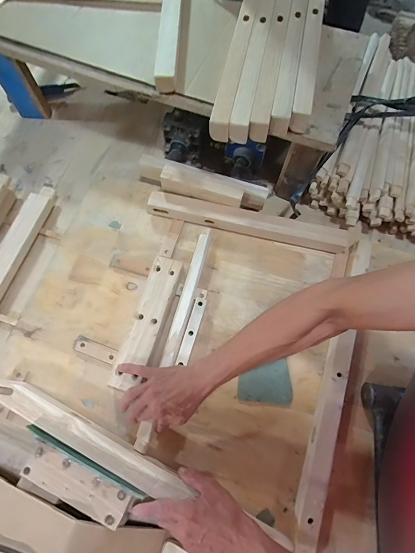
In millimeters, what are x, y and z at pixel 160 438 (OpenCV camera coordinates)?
(-82, 285, 528)

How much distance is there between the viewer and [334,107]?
1.905 ft

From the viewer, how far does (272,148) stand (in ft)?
2.392

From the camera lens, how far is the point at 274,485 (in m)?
0.504

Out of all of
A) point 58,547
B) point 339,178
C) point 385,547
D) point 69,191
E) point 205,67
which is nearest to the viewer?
point 58,547

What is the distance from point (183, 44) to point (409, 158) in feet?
1.786

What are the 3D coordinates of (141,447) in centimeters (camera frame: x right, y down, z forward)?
(-10.9, 28.3, 49.8)

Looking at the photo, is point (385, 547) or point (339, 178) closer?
point (385, 547)

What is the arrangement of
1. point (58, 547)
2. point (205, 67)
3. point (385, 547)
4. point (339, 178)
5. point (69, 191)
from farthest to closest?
point (69, 191)
point (339, 178)
point (205, 67)
point (385, 547)
point (58, 547)

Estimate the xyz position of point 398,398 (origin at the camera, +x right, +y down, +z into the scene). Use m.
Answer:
(0.323, 0.206, 0.508)

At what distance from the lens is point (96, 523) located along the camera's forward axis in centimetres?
43.6

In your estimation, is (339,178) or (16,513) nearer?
(16,513)

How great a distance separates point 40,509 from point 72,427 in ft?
0.357

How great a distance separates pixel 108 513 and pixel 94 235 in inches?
19.68

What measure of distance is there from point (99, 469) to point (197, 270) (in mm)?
371

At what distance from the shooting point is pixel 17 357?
0.571 meters

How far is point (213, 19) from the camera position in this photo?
2.196ft

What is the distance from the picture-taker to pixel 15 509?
1.437ft

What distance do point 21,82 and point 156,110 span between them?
314mm

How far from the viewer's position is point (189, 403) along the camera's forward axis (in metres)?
0.476

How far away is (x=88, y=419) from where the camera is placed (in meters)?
0.534

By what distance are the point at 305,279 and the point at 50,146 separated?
0.713 meters

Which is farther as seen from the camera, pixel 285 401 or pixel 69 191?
pixel 69 191
